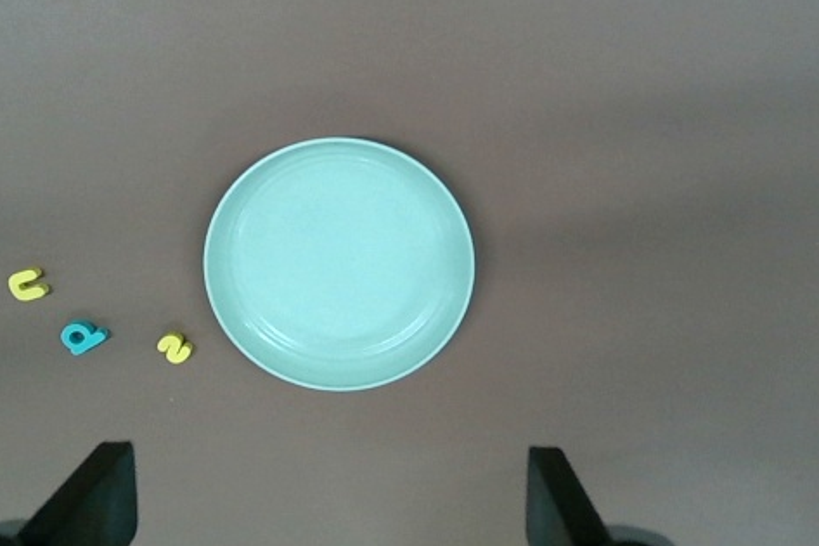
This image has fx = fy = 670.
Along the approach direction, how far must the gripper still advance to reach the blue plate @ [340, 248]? 0.35 m
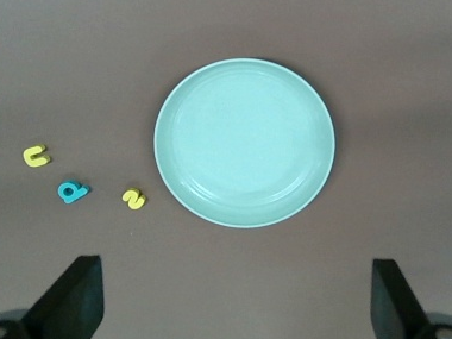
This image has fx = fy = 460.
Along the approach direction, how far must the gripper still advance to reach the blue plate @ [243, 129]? 0.36 m
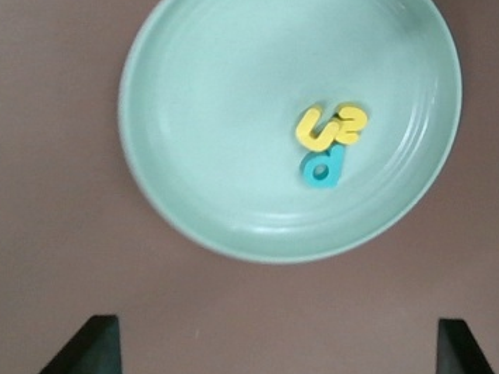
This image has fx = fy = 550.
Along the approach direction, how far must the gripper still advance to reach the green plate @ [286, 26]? 0.17 m
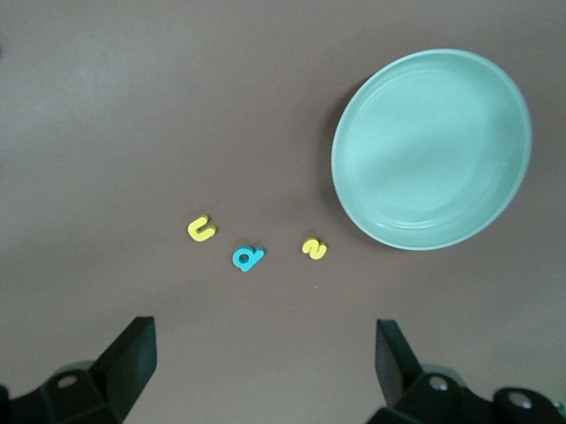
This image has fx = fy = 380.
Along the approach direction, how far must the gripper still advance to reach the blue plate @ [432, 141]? 0.23 m
